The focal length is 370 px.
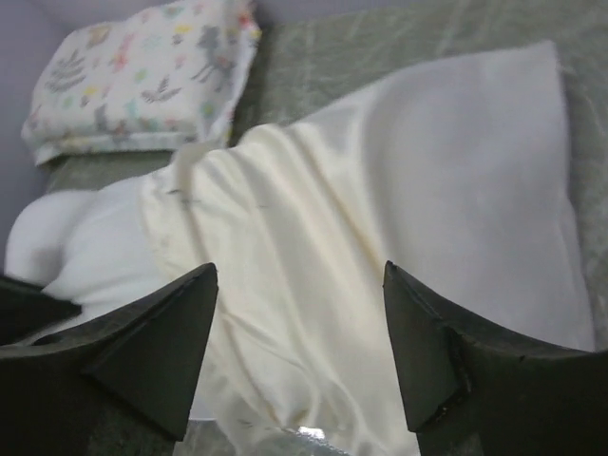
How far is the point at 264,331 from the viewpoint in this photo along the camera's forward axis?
0.26 meters

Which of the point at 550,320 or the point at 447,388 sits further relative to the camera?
the point at 550,320

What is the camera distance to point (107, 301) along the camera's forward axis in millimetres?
341

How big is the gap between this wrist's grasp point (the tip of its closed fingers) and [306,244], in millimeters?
119

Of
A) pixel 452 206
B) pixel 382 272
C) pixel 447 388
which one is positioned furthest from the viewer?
pixel 452 206

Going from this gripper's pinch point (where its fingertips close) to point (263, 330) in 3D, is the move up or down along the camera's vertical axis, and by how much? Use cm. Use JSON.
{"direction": "down", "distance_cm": 5.4}

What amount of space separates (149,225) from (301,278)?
14.7 centimetres

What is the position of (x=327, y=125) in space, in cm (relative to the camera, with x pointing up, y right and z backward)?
(8.2, 1.3, -30.6)

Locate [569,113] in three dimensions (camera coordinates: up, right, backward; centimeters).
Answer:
(12.7, 29.0, -41.5)

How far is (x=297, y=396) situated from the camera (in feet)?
0.85

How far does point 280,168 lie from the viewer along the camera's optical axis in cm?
29.4

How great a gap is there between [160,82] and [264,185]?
1.237 ft

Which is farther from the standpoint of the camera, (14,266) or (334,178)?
(14,266)

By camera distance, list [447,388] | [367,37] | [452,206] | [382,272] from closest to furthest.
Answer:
[447,388], [382,272], [452,206], [367,37]

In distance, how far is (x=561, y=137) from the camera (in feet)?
1.11

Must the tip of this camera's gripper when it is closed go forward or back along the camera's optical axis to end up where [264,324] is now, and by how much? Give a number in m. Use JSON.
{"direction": "forward", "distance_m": 0.113}

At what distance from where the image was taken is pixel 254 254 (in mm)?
275

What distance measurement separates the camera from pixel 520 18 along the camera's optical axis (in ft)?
1.54

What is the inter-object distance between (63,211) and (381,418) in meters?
0.38

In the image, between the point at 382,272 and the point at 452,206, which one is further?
the point at 452,206

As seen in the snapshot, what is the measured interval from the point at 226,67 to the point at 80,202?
0.988 ft

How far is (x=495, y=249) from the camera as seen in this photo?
29.0 centimetres

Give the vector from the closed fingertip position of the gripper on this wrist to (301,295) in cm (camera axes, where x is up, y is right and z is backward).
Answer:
(-2.9, -0.1, -10.6)

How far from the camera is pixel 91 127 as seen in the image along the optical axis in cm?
62.4

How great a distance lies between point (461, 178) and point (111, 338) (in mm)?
281

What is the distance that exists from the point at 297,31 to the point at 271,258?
488 mm

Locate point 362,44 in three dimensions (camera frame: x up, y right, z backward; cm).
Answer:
(27.2, 7.6, -55.4)
